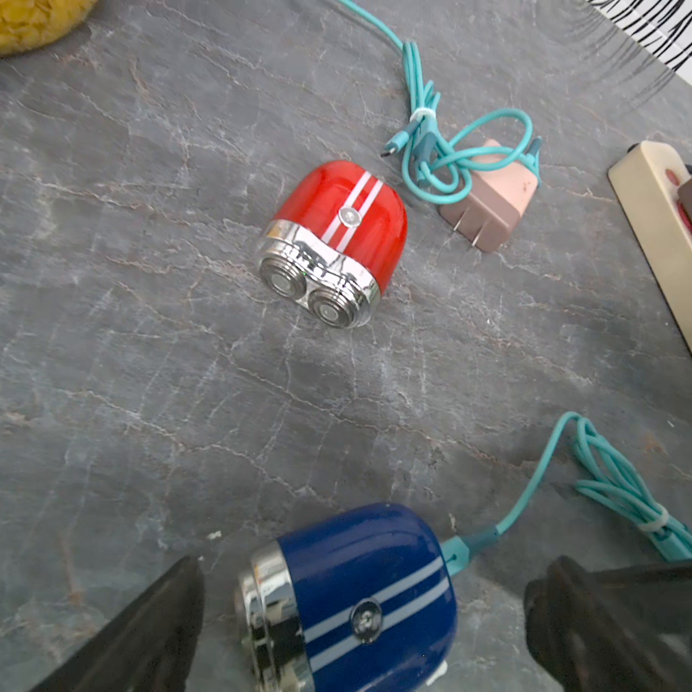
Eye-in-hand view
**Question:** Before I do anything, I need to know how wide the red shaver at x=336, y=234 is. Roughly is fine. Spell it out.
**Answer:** Fifty-three millimetres

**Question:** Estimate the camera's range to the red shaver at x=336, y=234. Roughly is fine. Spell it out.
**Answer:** One hundred fifty-nine millimetres

